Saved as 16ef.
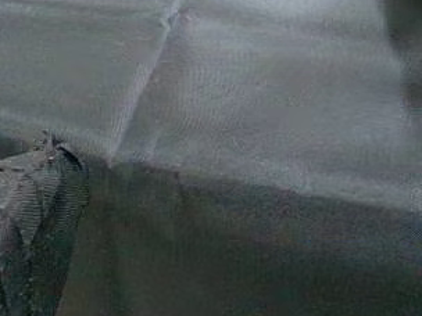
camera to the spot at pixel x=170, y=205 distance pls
Estimated at 18.8 cm.
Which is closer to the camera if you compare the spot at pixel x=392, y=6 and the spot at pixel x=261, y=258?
I'd say the spot at pixel x=261, y=258.
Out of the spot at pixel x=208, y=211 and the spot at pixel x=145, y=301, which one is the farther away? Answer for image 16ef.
The spot at pixel x=145, y=301, by depth.
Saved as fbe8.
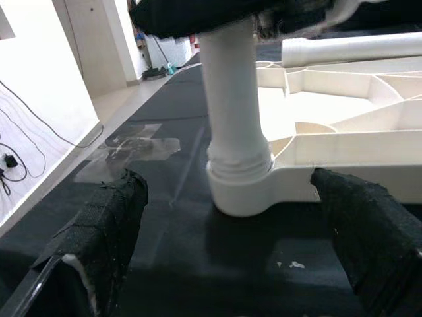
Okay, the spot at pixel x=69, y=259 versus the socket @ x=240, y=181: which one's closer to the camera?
The spot at pixel x=69, y=259 is closer to the camera.
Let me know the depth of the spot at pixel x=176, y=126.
43.8 cm, roughly.
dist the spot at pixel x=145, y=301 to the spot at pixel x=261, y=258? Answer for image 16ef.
Close to 5.8 cm.
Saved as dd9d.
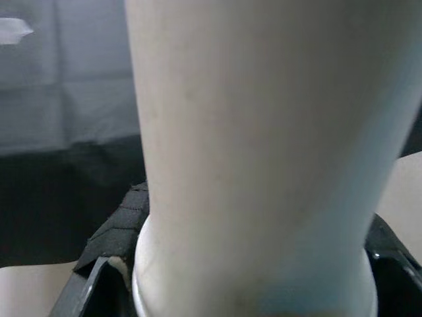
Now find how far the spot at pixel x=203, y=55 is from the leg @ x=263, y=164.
It's about 2.1 cm.
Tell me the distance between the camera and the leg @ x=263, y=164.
Around 4.7 cm.
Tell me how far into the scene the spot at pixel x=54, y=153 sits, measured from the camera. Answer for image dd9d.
Looks like 17.5 cm.
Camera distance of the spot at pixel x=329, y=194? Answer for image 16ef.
The spot at pixel x=329, y=194 sits about 17.7 cm away.
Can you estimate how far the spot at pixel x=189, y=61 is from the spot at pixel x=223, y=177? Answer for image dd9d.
About 2.1 cm.
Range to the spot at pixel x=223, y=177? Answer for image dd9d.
About 4.9 cm.
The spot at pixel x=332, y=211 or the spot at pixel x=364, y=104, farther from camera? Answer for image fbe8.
The spot at pixel x=364, y=104 is more distant.
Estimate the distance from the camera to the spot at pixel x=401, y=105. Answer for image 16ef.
The spot at pixel x=401, y=105 sits about 19.9 cm away.
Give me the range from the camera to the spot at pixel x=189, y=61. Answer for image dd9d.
It's about 4.3 cm away.
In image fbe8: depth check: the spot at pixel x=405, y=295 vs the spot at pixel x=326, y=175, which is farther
It's the spot at pixel x=326, y=175.
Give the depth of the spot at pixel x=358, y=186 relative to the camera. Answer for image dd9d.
Roughly 6.3 cm from the viewpoint.
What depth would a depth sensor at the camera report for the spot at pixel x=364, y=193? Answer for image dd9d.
The depth is 6.7 cm.
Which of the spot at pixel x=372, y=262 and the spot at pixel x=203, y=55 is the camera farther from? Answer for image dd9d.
The spot at pixel x=372, y=262, I'd say.
